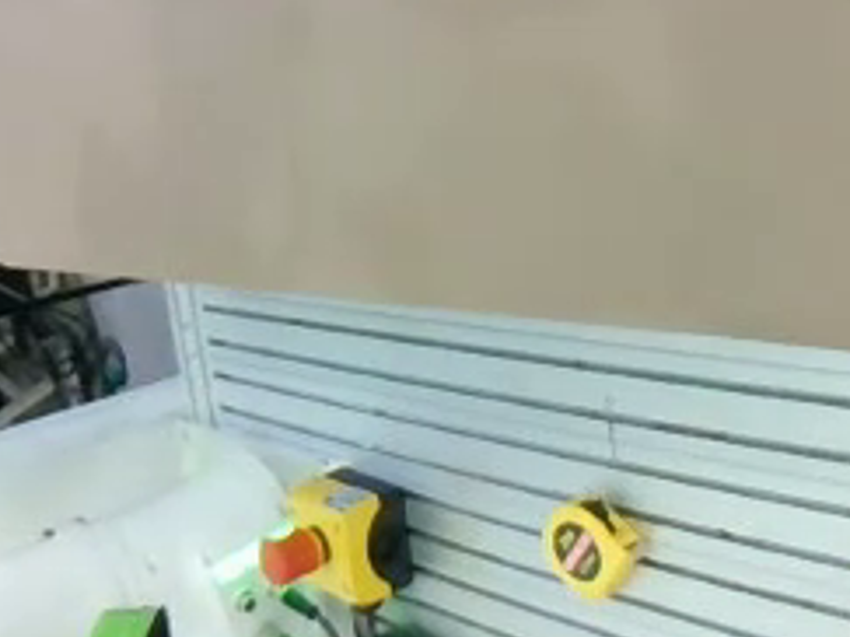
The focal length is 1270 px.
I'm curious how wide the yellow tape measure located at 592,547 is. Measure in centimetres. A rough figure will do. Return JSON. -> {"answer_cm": 6}
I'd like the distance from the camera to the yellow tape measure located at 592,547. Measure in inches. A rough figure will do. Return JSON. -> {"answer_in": 30}
